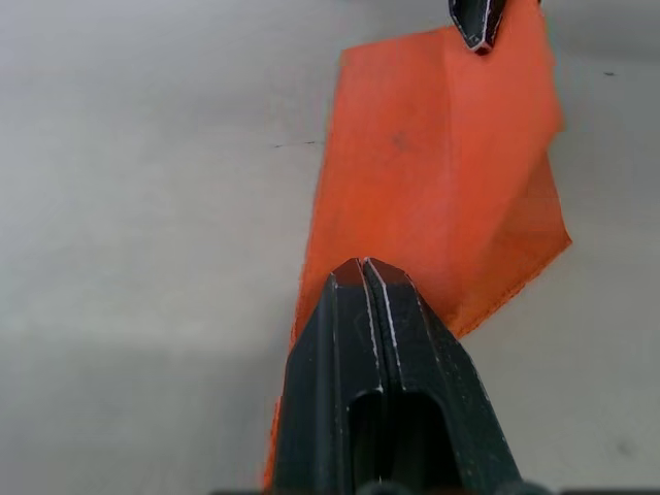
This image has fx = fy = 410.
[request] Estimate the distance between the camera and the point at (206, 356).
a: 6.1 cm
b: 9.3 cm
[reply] b
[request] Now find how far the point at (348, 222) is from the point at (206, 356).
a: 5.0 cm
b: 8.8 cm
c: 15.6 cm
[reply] a
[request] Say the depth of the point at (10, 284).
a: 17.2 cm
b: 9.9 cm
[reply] b
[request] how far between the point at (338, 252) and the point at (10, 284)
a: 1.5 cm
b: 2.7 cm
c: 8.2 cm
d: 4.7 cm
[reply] c
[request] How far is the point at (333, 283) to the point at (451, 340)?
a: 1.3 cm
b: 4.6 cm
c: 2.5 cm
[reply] c
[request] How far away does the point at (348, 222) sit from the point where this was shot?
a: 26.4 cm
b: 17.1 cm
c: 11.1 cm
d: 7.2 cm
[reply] c
